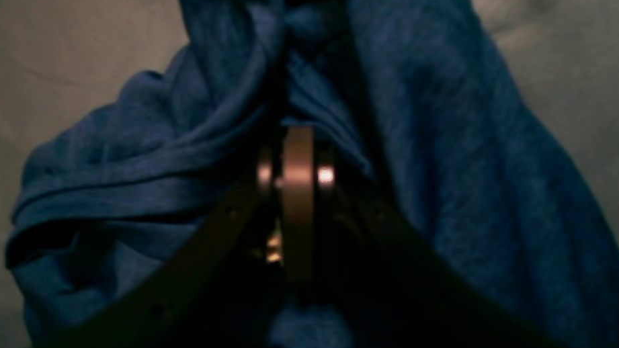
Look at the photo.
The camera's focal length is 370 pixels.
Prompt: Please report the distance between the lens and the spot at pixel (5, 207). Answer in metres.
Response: The camera is 0.268 m from the spot at pixel (5, 207).

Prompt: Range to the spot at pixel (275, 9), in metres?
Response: 0.113 m from the camera.

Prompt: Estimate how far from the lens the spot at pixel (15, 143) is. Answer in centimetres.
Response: Maybe 26.1 cm.

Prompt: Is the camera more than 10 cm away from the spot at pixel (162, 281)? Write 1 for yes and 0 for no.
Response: 0

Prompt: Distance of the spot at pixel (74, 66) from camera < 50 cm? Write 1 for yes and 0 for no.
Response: 1

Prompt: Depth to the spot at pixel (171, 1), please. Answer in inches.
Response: Roughly 7.8 in.

